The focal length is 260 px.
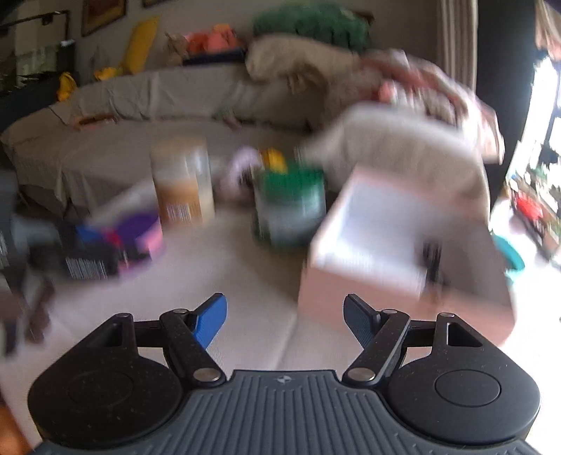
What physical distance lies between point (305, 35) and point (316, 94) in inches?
9.85

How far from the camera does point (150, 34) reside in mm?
1076

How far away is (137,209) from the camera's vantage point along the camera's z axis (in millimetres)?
352

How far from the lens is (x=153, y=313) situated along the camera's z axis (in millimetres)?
219

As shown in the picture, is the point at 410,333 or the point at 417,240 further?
the point at 417,240

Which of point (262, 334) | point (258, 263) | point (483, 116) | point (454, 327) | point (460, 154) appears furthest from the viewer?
point (483, 116)

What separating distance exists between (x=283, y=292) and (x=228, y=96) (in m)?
1.040

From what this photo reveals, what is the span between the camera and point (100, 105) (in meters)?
1.269

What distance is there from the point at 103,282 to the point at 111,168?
2.044 ft

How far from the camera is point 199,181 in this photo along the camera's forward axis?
28.8 cm

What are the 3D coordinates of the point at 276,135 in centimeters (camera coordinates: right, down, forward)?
(-2.7, -35.4, 86.1)

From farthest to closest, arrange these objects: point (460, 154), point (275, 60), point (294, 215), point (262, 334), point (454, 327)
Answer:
point (275, 60) → point (460, 154) → point (294, 215) → point (262, 334) → point (454, 327)

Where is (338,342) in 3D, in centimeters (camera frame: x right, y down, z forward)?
(4.7, 9.1, 21.0)

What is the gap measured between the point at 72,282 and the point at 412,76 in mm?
723

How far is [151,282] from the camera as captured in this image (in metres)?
0.249

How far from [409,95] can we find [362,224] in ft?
1.113

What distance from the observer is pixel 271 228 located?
26.3 cm

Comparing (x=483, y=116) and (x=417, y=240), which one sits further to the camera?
(x=483, y=116)

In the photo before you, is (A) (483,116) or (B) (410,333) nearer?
(B) (410,333)

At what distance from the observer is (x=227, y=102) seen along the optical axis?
40.15 inches

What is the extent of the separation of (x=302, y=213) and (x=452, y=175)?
0.887 feet

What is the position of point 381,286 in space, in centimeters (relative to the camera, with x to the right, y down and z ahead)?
(7.2, 3.6, 18.2)

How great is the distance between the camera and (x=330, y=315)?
22.0 cm
